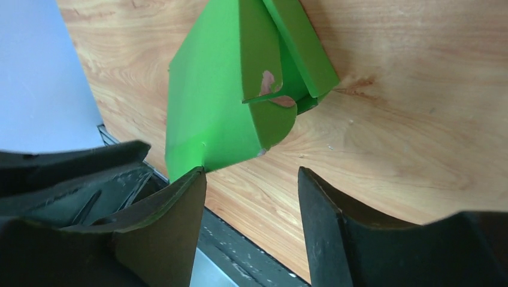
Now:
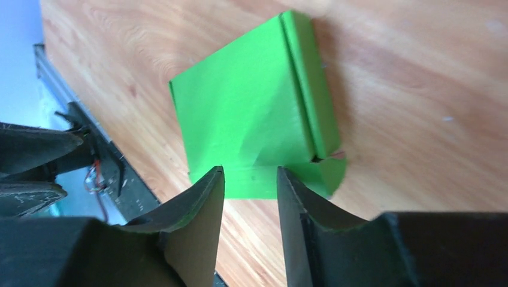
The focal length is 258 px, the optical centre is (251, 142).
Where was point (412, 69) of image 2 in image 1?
out of view
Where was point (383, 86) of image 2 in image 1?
out of view
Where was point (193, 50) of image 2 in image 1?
hidden
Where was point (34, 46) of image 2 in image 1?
[97, 127]
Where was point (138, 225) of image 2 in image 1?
on the gripper
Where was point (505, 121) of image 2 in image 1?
out of view
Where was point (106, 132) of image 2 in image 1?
[162, 173]
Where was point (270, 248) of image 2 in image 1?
hidden
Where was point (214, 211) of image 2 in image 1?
on the gripper
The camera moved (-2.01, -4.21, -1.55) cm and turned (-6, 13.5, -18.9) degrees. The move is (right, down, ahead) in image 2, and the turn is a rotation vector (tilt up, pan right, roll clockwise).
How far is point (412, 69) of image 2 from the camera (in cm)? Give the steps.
In image 1: out of view, so can't triangulate
Depth by eye ≈ 12.4 cm
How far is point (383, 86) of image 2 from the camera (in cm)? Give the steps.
In image 1: out of view, so can't triangulate
Depth by eye ≈ 13.4 cm
